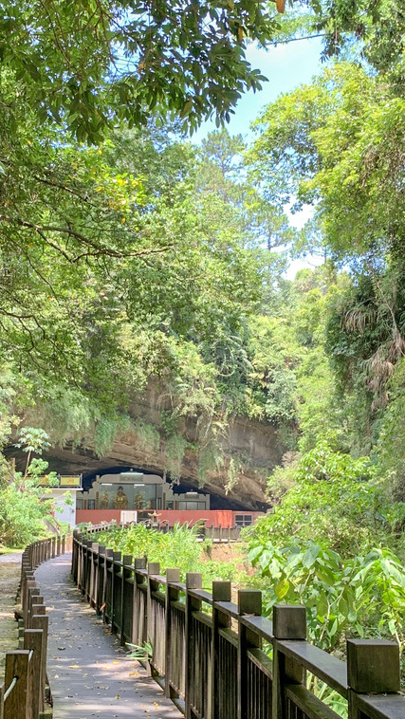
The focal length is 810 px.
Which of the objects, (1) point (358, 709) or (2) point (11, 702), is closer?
(1) point (358, 709)

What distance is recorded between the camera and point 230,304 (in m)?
14.5

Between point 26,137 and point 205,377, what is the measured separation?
21.7 metres

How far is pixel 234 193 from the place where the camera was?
4923 cm

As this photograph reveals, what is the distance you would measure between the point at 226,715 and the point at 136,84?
4298 millimetres

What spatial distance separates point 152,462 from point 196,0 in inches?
1545

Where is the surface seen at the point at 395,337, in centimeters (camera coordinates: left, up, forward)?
(-464, 54, 1971)

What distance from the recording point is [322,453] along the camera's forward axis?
13.9m

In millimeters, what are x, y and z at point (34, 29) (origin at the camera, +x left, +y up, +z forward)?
(1657, 3249, 7983)

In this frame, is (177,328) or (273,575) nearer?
(273,575)

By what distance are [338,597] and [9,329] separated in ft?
31.4

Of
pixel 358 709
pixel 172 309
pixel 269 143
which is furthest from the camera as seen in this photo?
pixel 269 143

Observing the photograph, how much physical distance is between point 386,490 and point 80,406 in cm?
1678

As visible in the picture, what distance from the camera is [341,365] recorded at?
22302 mm

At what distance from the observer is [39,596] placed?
6.76m

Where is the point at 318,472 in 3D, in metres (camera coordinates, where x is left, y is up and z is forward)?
(-2.57, -2.52, 18.07)

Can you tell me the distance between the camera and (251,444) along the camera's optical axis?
137ft

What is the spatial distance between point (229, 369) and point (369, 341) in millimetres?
15221

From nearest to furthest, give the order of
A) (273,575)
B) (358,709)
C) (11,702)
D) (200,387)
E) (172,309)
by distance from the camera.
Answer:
(358,709), (11,702), (273,575), (172,309), (200,387)

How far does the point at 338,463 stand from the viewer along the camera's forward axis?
535 inches

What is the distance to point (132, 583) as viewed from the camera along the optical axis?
33.6 ft

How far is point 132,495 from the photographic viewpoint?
42838mm

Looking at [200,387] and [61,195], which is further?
[200,387]
